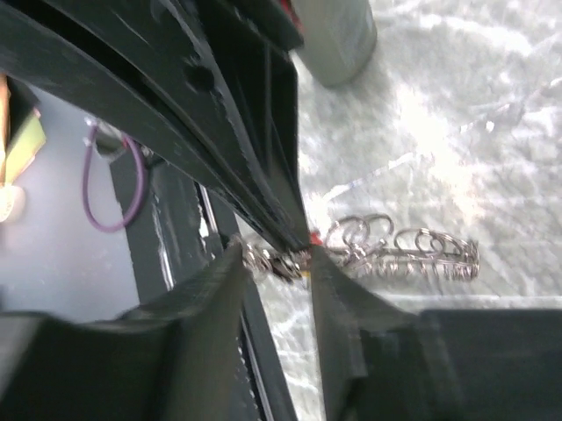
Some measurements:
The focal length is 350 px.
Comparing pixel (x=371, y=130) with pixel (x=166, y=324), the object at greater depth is pixel (x=371, y=130).
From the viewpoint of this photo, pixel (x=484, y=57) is 0.298 m away.
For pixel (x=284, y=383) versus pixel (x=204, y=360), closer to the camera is pixel (x=204, y=360).
